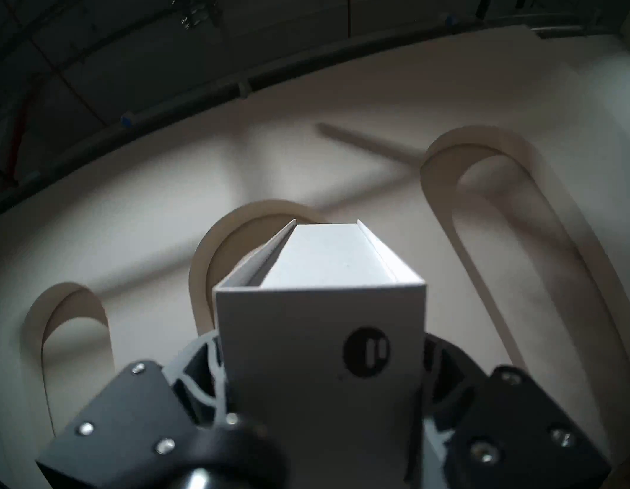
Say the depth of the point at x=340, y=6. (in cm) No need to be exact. 313 cm, roughly.
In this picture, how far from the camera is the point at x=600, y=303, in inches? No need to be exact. Around 52 in.
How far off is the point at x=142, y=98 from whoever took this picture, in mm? Close to 3257 mm.
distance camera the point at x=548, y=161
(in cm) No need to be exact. I'd say 144 cm.
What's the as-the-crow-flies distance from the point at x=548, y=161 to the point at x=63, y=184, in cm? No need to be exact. Around 312 cm.
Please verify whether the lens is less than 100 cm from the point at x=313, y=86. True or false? false
